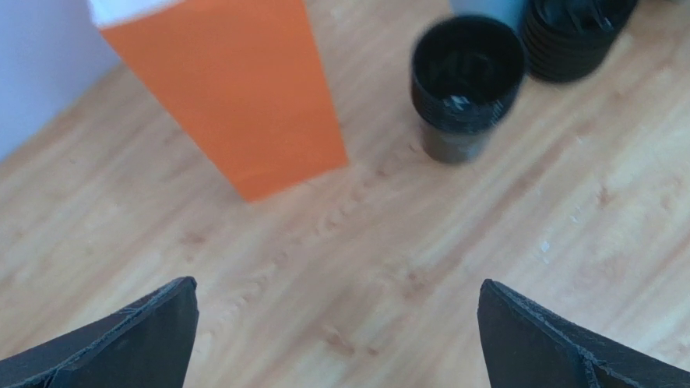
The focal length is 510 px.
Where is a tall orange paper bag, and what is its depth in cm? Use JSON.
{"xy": [198, 10], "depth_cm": 27.7}
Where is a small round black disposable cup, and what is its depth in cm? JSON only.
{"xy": [468, 58], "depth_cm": 44.0}
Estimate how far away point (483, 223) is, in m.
0.482
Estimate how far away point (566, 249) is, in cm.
46.4
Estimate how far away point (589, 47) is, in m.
0.445
